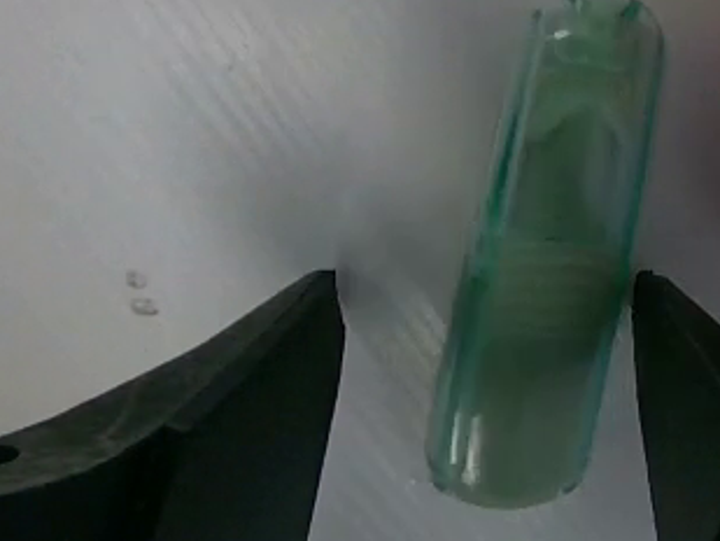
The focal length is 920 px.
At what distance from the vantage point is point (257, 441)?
4.25 inches

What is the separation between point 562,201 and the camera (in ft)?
0.423

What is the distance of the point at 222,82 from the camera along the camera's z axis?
0.485 ft

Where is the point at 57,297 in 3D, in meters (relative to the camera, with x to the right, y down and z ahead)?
(-0.052, 0.004, 0.171)

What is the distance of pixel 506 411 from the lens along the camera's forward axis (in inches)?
5.53

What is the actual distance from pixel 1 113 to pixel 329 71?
5.6 cm

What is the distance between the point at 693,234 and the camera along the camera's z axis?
0.141 meters

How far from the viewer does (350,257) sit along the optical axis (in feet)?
0.511

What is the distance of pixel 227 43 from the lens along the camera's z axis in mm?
145

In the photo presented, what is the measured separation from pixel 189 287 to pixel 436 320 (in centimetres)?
4.3

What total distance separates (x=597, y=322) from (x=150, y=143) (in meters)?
0.077

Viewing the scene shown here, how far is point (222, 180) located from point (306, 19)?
0.101 feet

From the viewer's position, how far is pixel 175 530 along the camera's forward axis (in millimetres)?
85

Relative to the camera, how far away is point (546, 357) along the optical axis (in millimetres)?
137

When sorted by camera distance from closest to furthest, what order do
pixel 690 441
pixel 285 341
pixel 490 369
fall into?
pixel 690 441 < pixel 285 341 < pixel 490 369

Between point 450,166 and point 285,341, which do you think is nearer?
point 285,341

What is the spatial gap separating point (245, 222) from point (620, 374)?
0.068 meters

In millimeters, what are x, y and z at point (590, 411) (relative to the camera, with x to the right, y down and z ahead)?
(37, 22, 144)

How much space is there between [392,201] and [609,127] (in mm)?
39

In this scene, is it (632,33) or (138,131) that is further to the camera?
(138,131)

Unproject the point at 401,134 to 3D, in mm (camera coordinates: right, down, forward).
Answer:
(7, -22, 145)

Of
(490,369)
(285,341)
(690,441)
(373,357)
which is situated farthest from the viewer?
(373,357)

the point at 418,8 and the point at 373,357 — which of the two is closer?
the point at 418,8
